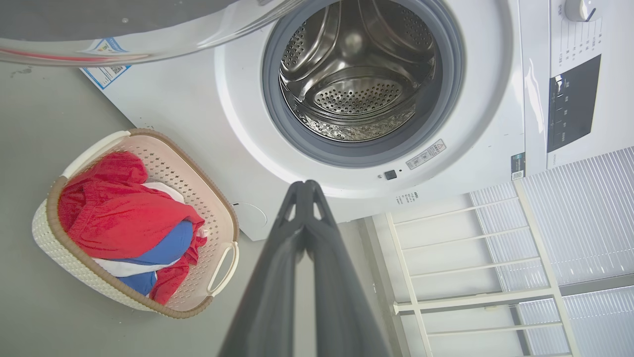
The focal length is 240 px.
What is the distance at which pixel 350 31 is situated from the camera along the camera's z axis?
0.699 metres

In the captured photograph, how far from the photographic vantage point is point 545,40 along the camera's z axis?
1.119ft

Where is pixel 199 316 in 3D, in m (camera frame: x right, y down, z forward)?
(-0.268, 0.335, 0.551)

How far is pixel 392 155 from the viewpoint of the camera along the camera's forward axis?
508 mm

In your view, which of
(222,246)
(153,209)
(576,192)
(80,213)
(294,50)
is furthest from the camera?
(576,192)

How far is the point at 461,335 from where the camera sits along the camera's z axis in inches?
66.51

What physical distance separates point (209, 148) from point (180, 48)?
1.093 feet

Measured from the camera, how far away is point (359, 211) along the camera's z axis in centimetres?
59.2

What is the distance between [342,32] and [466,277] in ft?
6.154

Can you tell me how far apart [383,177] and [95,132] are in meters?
0.596

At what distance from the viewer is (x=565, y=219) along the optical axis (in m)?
1.507

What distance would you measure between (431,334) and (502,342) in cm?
45.7

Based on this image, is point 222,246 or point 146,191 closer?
point 146,191

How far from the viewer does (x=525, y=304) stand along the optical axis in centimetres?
154.2

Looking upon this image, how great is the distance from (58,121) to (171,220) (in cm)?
27.4

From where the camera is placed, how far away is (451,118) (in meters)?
0.438

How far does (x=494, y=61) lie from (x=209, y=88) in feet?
1.561

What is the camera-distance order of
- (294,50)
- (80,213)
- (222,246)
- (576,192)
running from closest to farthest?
(80,213), (222,246), (294,50), (576,192)

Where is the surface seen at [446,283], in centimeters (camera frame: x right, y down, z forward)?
(98.0, 84.0, 178.9)

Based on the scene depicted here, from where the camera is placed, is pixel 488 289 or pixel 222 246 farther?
pixel 488 289

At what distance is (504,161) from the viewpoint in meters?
0.462

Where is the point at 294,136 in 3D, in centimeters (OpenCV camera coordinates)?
(-4.3, -7.2, 50.5)

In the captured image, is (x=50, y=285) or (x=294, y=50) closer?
(x=50, y=285)
